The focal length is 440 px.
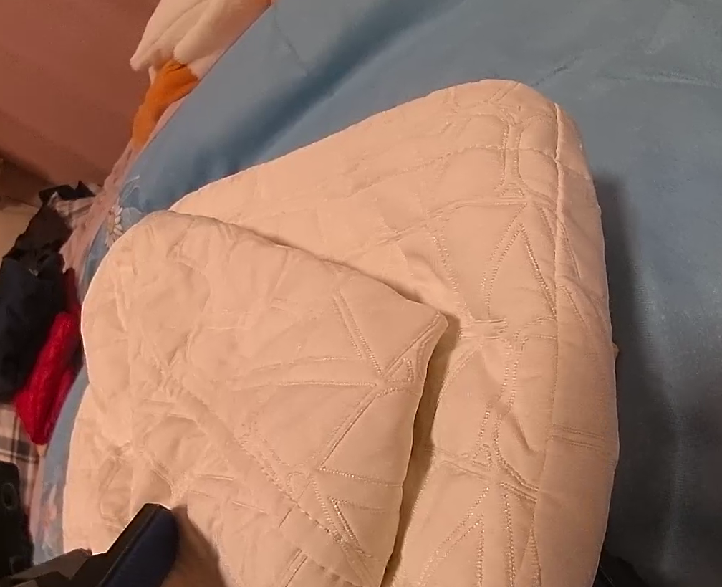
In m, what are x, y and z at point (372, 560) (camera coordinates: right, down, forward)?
(0.002, 0.045, 0.066)

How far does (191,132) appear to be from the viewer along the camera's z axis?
0.39 m

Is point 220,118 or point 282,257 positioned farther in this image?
point 220,118

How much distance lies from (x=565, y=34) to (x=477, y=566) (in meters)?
0.23

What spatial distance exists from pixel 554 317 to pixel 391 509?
0.143ft

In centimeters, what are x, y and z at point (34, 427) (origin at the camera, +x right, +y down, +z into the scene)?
(-57.2, 20.1, 59.3)

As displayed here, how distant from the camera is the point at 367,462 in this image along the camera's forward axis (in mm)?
73

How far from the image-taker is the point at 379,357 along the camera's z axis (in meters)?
0.08

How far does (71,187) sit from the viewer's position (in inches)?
53.35

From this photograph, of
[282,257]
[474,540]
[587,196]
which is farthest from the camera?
[282,257]

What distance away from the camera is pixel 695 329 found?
0.08 m

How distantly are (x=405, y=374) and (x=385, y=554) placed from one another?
0.107 ft

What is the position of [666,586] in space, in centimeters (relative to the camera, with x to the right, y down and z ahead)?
(6.4, 5.5, 5.9)

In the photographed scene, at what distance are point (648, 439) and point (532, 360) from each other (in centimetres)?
4.2

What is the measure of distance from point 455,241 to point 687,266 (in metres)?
0.06

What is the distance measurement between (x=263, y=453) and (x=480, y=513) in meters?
0.05

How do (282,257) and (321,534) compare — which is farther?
(282,257)

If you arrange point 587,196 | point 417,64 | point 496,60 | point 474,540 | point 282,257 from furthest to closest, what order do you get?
point 417,64 > point 496,60 > point 282,257 > point 587,196 > point 474,540

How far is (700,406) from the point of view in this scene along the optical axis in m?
0.07

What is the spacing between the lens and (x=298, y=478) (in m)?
0.08

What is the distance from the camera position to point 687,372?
8.1 cm

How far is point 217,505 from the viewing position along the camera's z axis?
0.288 ft

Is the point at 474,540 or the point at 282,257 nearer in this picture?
the point at 474,540
